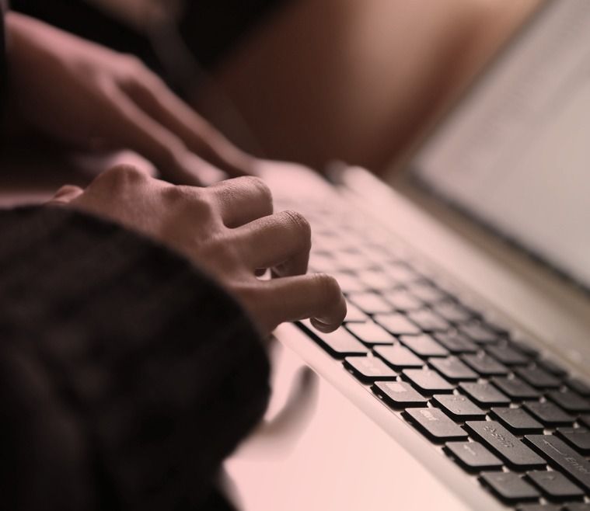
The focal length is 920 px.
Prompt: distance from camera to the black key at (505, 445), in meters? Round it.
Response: 0.32 m, roughly.

